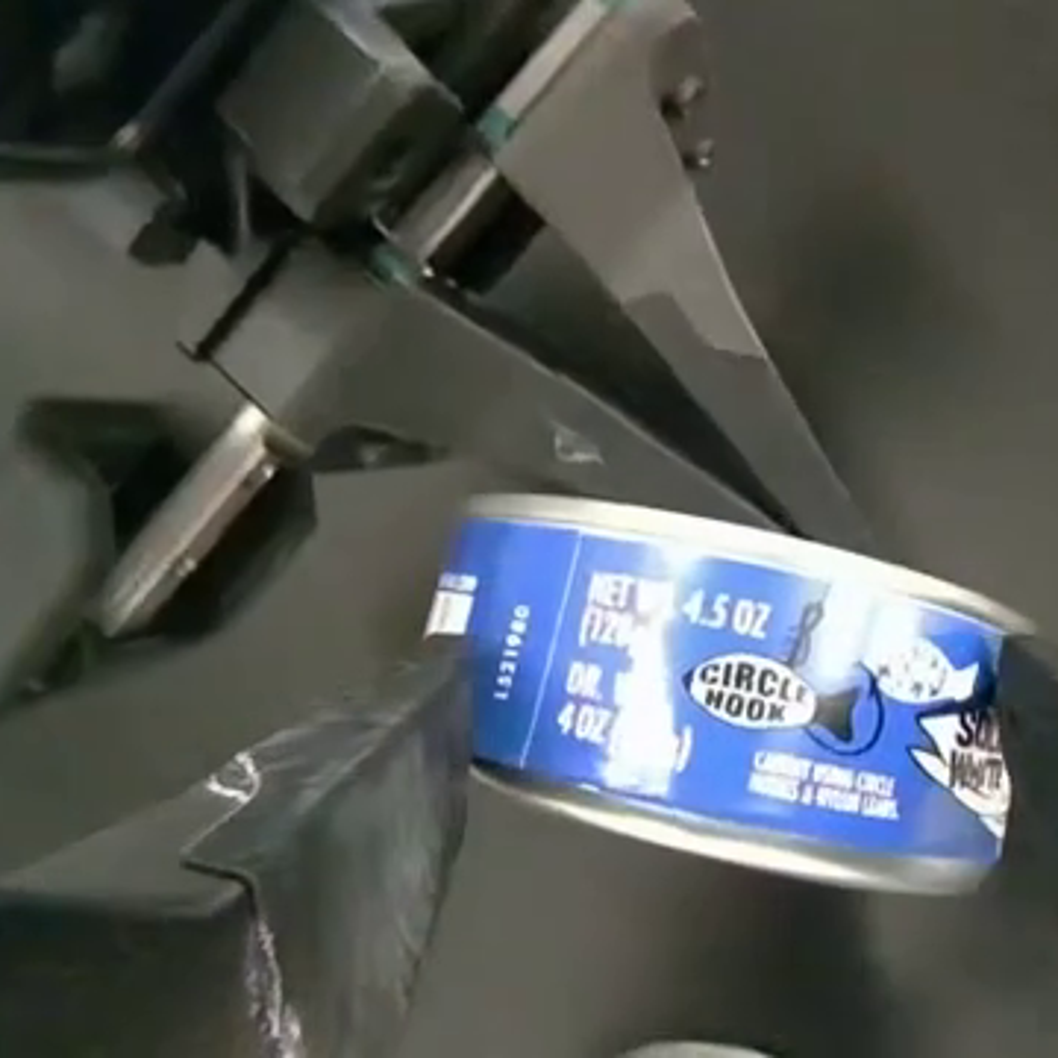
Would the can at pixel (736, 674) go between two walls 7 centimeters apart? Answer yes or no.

Yes.

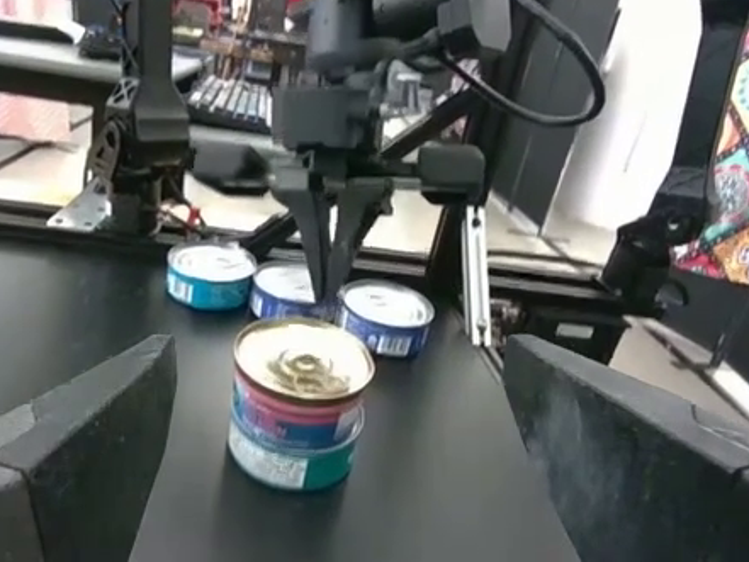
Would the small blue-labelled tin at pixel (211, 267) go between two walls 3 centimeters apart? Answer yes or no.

No.

